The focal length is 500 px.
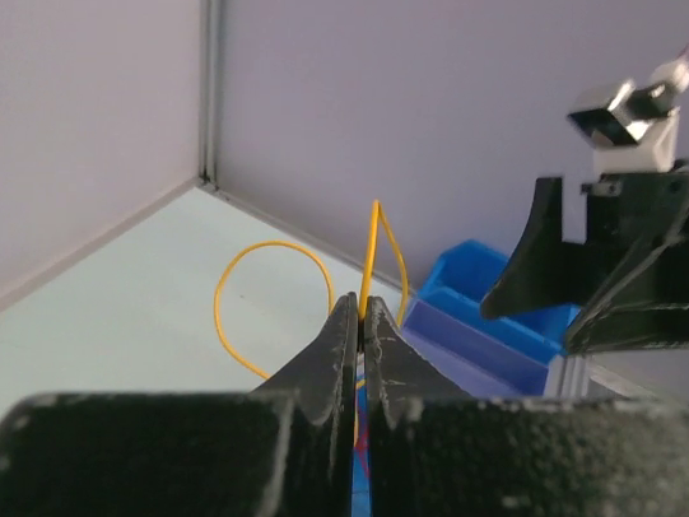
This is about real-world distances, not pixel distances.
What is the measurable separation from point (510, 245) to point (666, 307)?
536mm

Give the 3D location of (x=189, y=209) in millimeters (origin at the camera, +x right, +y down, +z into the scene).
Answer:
(-285, -91, 925)

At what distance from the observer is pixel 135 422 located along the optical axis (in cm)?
3.4

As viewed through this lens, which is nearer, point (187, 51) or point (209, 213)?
point (187, 51)

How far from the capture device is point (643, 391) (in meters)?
0.820

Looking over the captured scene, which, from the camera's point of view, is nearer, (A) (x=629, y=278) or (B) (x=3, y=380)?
(A) (x=629, y=278)

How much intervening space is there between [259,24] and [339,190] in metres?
0.309

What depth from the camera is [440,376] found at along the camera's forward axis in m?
0.087

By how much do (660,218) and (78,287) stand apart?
748mm

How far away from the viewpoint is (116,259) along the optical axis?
0.805 m

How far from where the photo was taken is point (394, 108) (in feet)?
2.574

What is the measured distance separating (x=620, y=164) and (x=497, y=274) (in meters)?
0.526

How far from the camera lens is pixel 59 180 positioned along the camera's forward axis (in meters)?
0.713

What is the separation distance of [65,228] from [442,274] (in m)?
0.617

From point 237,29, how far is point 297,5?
129 mm

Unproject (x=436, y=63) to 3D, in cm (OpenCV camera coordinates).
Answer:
(13.4, -28.6, 71.4)

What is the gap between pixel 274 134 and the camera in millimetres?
920

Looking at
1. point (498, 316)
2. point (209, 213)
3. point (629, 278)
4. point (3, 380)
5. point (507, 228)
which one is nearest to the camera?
point (629, 278)

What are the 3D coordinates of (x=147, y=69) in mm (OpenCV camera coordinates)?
(-303, -291, 766)

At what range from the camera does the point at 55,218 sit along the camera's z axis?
0.738 m

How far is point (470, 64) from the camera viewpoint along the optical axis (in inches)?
27.27

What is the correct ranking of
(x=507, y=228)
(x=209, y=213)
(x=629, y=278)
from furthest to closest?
(x=209, y=213), (x=507, y=228), (x=629, y=278)

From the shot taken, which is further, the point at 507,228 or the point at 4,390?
the point at 507,228
